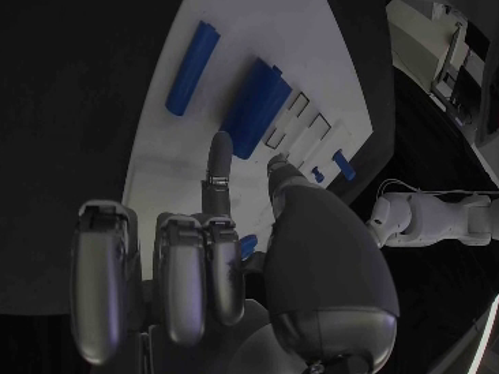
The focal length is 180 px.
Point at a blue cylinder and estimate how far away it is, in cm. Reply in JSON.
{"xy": [205, 40], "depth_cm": 8.9}
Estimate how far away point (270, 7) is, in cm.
10.4
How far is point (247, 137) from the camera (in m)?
0.14
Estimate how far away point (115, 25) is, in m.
0.07
